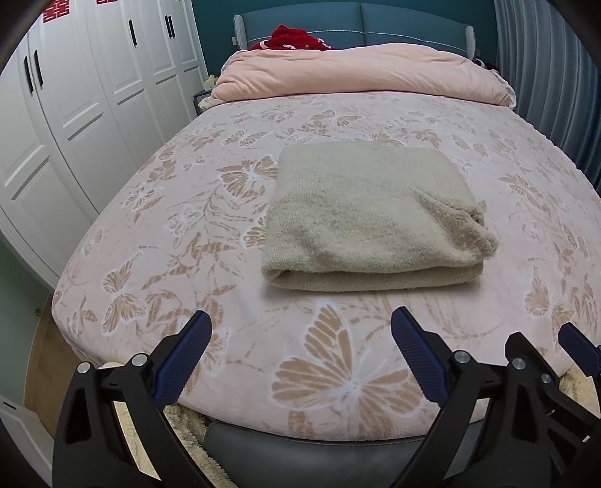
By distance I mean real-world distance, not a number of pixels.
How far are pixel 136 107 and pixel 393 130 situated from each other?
1421 mm

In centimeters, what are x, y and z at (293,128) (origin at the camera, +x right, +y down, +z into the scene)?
(-1.7, -30.2, 55.2)

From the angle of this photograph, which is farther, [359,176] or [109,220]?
[109,220]

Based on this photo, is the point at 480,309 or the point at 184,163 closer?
the point at 480,309

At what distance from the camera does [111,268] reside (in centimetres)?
28.3

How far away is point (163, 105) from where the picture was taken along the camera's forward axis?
1.19 m

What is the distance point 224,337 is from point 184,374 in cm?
14.4

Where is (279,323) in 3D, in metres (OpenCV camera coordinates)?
(-0.020, 0.078, 0.216)

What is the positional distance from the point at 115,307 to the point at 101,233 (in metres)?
0.23

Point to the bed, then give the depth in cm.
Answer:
(263, 338), 20.7 cm

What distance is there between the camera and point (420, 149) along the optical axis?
318 millimetres

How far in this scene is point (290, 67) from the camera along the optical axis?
77.9 cm

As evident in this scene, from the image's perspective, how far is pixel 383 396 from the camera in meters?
0.16

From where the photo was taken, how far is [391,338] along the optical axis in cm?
19.2

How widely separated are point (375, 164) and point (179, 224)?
306 mm

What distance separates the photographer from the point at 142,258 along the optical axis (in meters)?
0.29

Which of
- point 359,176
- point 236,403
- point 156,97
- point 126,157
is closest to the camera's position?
point 236,403

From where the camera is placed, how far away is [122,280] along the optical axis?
0.27 metres
